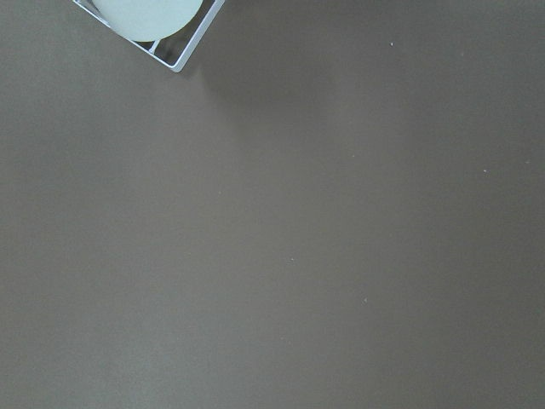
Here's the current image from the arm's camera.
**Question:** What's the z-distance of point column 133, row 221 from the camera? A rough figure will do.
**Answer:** 36 cm

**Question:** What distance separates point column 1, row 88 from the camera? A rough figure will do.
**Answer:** 36 cm

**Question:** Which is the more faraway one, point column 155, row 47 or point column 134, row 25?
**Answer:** point column 155, row 47

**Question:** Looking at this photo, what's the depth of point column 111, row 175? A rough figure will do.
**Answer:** 36 cm

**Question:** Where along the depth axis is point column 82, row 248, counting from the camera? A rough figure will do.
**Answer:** 36 cm

